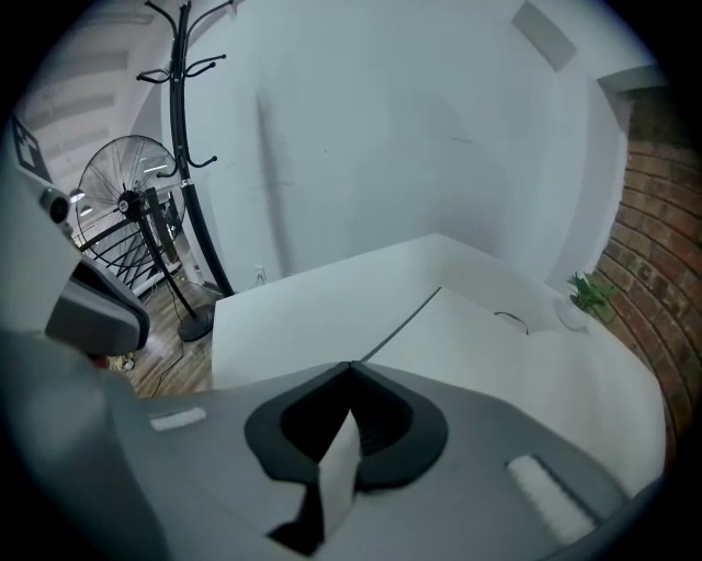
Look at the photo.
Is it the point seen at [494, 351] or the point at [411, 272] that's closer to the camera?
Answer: point seen at [494, 351]
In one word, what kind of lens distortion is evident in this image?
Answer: Fisheye
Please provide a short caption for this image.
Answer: Gripper view of a white table
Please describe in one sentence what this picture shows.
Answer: A wide-angle view from a gripper shows a white tabletop with a small green plant and a thin dark curved item on it, set against a pale wall, with a brick wall to the right and a black pedestal fan and coat rack to the left.
